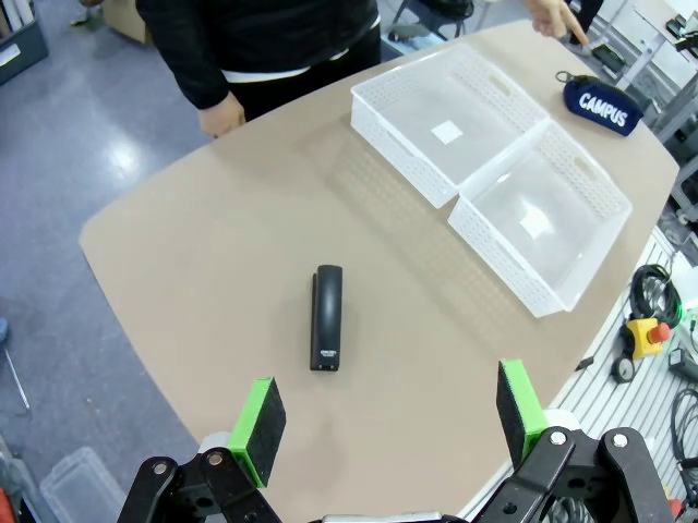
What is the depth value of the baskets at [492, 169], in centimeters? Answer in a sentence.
The camera is separated from the baskets at [492, 169] by 53.7 centimeters.
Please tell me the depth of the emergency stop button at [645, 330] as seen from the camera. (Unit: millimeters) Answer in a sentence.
The emergency stop button at [645, 330] lies at roughly 647 millimeters from the camera.
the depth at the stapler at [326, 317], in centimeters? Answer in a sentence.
Measured from the camera, the stapler at [326, 317] is 42.2 centimeters away.
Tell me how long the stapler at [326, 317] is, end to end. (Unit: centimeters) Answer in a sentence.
The maximum extent of the stapler at [326, 317] is roughly 11.7 centimeters.
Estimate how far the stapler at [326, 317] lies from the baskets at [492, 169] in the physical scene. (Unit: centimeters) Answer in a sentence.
The direct distance between the baskets at [492, 169] and the stapler at [326, 317] works out to 32.5 centimeters.
